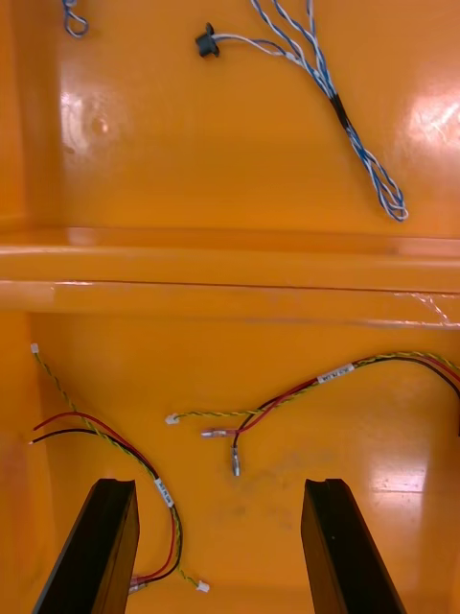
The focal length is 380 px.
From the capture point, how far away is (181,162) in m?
0.21

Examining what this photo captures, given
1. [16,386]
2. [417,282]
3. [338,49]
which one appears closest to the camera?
[417,282]

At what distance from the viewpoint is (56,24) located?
0.644 ft

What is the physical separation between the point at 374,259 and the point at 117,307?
4.48 inches

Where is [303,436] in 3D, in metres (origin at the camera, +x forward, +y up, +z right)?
(0.253, -0.086, 0.054)

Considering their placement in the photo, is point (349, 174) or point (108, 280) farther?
point (349, 174)

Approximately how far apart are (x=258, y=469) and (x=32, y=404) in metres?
0.16

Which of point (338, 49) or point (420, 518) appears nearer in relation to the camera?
point (338, 49)

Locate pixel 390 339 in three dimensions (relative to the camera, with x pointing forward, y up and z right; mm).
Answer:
(235, -20, 105)

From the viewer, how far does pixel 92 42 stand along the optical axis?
0.20m

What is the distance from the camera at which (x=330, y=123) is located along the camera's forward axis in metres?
0.20

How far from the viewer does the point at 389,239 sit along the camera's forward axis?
0.705 ft

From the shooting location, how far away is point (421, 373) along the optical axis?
0.24 meters

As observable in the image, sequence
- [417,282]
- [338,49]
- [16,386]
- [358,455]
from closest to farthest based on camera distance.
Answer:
1. [417,282]
2. [338,49]
3. [16,386]
4. [358,455]

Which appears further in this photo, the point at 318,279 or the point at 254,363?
the point at 254,363

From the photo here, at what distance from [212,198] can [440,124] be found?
130 mm

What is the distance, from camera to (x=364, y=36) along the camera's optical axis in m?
0.19

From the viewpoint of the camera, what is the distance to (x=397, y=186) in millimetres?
211

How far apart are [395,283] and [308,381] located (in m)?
0.10

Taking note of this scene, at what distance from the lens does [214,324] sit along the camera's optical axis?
23.5cm

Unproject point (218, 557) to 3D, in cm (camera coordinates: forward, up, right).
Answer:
(28.0, -18.7, -0.2)

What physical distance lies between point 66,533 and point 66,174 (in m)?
0.26

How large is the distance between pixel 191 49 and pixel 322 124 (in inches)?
3.15
